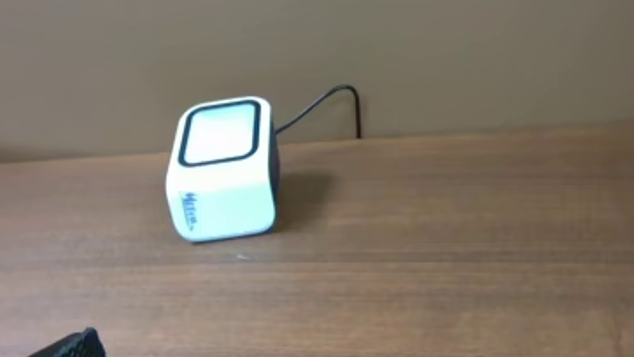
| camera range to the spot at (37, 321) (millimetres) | 455 |
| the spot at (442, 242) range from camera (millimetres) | 438 |
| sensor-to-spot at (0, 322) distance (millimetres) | 463 |
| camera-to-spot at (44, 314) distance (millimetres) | 460 |
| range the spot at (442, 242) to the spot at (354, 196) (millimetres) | 114 |
